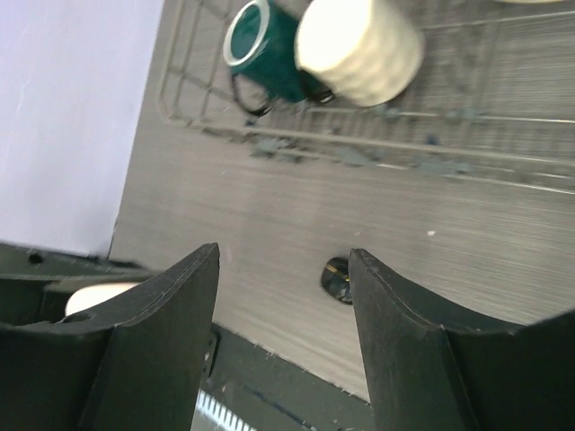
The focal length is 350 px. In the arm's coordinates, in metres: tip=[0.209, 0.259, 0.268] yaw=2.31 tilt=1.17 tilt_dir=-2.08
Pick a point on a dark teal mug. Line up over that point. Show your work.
Dark teal mug: at (260, 36)
Going straight down, the gripper lands at: (434, 271)
Gap right in the picture ≈ -0.112 m
Gap up in the picture ≈ 0.223 m
Picture right, in the arm's axes = (cos(yaw), sin(yaw)) = (cos(2.31), sin(2.31)) = (-0.674, 0.739)
Picture up, in the arm's axes = (-sin(yaw), cos(yaw)) = (-0.739, -0.674)
Move = gap right × picture right + gap up × picture up = -0.112 × (-0.674, 0.739) + 0.223 × (-0.739, -0.674) = (-0.089, -0.233) m
Target = tip + move = (0.209, 0.259) + (-0.089, -0.233) = (0.120, 0.026) m
Length of the move = √((-0.089)² + (-0.233)²) = 0.249 m
Lined up before moving (within 0.02 m)? 0.249 ≥ 0.02, so no
